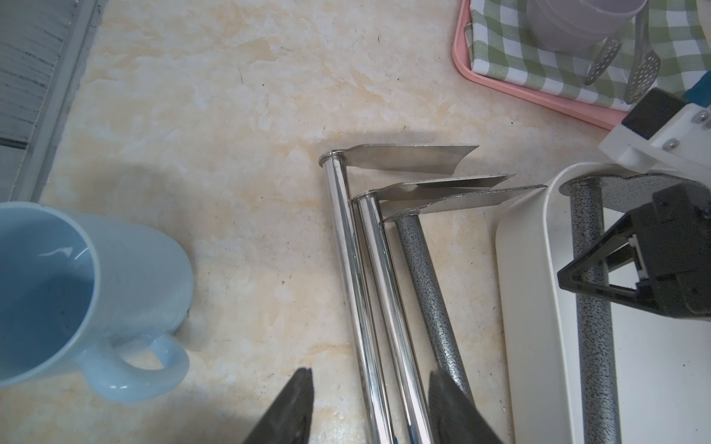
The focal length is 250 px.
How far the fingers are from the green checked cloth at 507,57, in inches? It measures 14 inches.
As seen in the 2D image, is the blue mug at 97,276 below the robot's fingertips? No.
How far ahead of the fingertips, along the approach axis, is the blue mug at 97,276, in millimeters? About 46 millimeters, forward only.
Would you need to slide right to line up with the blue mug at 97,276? No.
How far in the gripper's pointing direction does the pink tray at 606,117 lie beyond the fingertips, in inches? Approximately 10 inches.
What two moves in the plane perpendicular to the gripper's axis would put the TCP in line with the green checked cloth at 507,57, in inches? Move 7 inches to the right and 5 inches up.
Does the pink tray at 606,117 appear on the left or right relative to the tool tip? I'd say right.
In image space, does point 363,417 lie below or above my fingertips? In the camera image, point 363,417 is below the fingertips.
